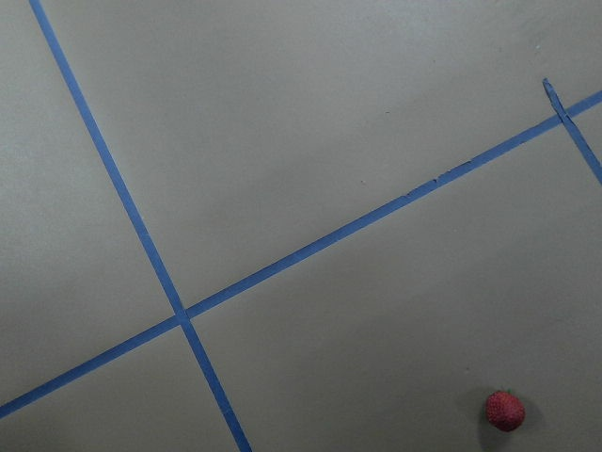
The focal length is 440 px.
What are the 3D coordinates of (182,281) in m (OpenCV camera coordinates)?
(-0.111, 0.049, 0.408)

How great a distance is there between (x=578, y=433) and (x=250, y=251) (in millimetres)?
328

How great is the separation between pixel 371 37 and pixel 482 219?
8.11 inches

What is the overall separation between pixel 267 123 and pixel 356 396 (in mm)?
266

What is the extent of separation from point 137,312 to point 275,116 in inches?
8.88

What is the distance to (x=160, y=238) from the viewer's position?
0.414m

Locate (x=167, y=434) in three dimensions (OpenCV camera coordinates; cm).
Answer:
(-12.0, 18.4, 39.1)

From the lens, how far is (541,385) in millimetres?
382

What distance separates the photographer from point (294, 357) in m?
0.395

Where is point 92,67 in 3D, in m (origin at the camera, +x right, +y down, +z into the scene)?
(-0.209, -0.162, 0.438)

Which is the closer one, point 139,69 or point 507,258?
point 507,258

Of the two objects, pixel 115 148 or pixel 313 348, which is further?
pixel 115 148

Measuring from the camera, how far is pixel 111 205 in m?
0.420

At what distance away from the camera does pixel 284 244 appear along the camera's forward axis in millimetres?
408

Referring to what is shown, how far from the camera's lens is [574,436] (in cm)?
37.6

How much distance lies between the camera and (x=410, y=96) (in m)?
0.420

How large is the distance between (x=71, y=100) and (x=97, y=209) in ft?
0.376

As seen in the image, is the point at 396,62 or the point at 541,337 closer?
the point at 541,337

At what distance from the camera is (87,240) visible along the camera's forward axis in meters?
0.417

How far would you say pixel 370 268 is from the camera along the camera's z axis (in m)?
0.402

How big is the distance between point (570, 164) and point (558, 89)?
0.073 m
